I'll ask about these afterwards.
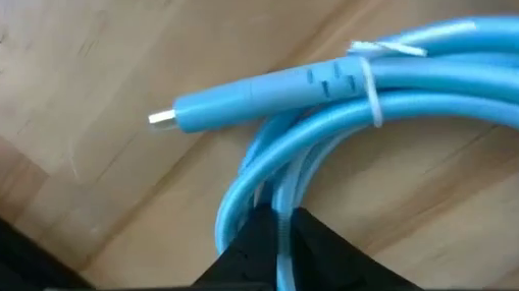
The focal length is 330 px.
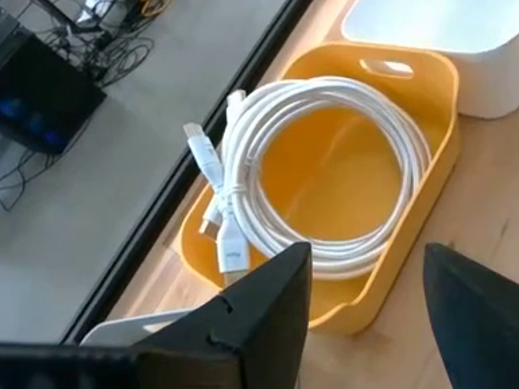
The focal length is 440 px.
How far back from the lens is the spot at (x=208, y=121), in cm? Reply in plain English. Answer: About 49.1 cm from the camera.
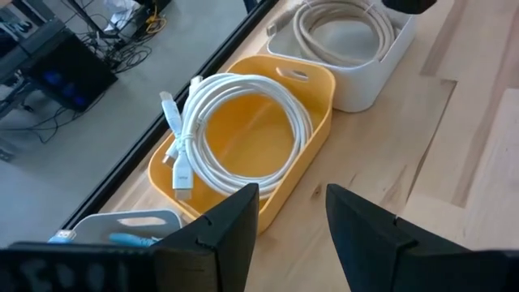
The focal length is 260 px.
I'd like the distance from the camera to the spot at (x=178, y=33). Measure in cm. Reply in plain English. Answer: It's 243.9 cm away.
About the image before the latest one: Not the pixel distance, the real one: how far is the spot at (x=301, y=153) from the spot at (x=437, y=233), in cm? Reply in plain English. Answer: 13.4 cm
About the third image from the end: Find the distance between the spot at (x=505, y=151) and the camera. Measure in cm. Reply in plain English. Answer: 10.2 cm.
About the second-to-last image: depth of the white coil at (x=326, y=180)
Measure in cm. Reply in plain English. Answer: The white coil at (x=326, y=180) sits about 38.1 cm away.
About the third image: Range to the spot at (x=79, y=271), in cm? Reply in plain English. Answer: The spot at (x=79, y=271) sits about 3.5 cm away.
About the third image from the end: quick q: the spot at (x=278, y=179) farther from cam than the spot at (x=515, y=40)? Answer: Yes
